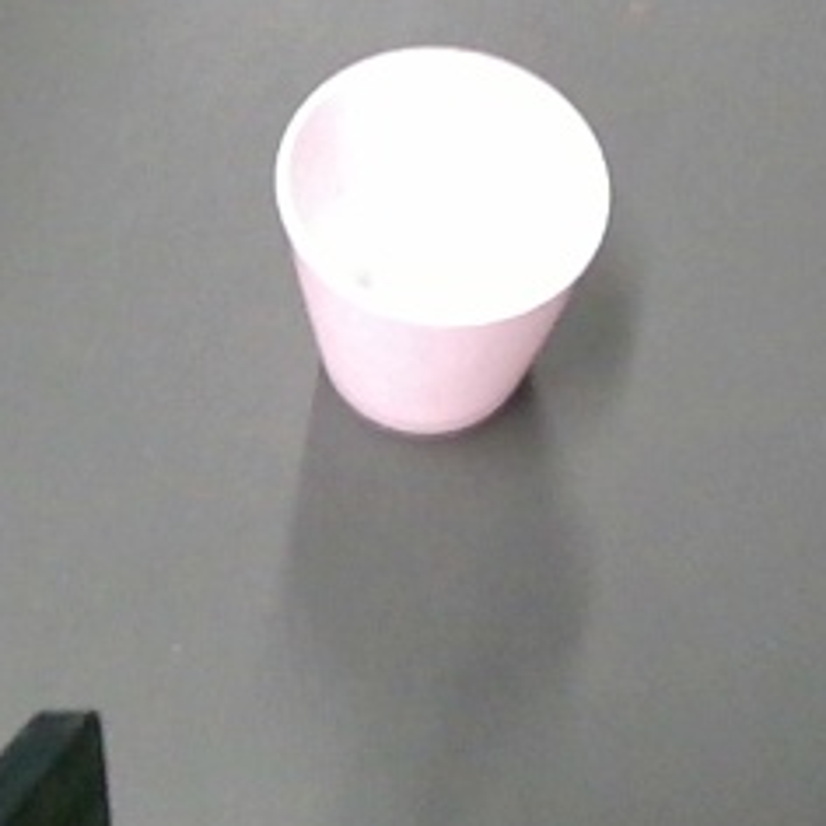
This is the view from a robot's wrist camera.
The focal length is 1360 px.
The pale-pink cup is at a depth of 35.2 centimeters.
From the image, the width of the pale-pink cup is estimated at 7.5 centimeters.
